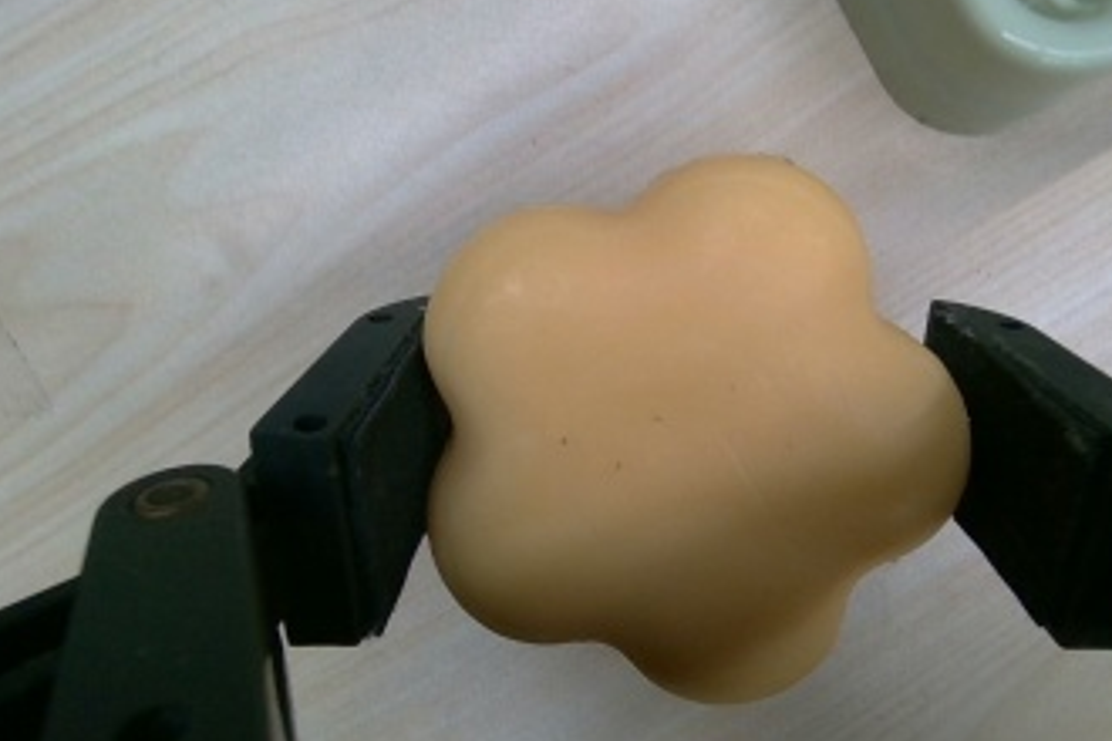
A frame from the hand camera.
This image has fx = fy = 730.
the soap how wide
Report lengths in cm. ~6.2 cm
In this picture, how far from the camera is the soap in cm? ~7.9 cm
